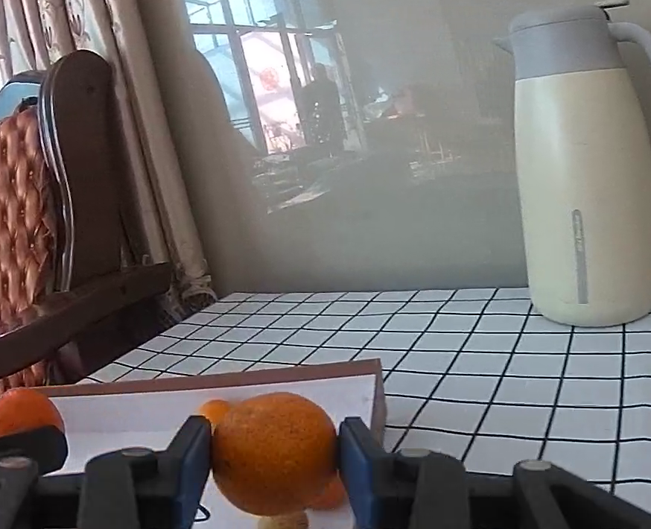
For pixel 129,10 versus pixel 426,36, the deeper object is pixel 129,10.
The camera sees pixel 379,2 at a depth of 0.588m.
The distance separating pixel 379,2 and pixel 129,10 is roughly 0.374m.
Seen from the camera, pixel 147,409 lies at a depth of 0.403m.
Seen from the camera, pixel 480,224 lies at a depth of 0.608m.
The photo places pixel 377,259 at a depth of 0.688m.
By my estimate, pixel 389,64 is 0.608m from the camera.
